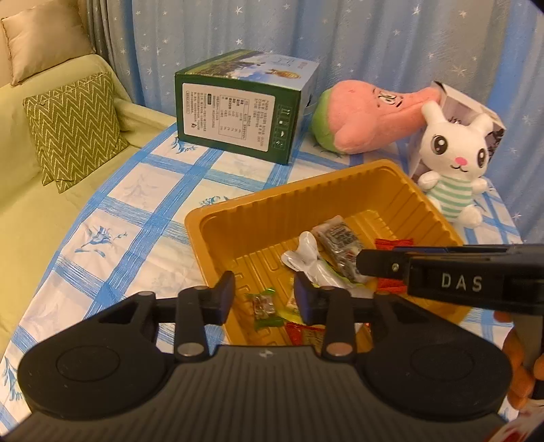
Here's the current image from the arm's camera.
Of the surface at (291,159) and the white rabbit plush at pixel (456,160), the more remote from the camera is the surface at (291,159).
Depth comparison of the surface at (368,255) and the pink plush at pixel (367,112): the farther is the pink plush at pixel (367,112).
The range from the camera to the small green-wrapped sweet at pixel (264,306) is 23 cm.
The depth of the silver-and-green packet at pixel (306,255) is 25 cm.
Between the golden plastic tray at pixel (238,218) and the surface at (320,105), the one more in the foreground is the golden plastic tray at pixel (238,218).
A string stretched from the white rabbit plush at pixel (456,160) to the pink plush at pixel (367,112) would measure 16 cm.
